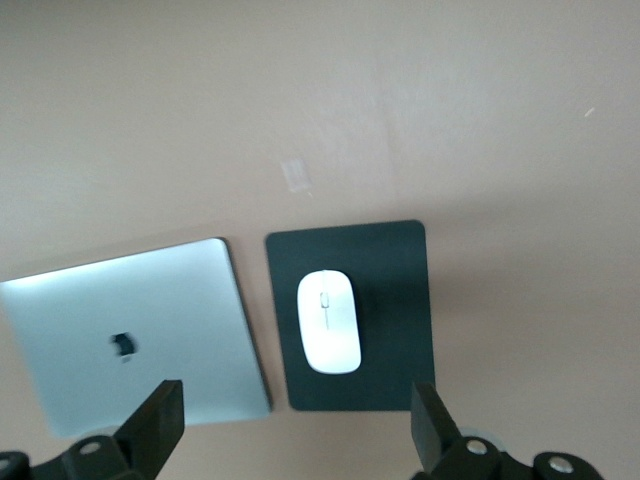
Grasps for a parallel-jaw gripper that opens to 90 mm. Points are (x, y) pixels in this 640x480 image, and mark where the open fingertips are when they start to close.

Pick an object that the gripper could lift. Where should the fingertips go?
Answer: [[293, 323], [368, 320]]

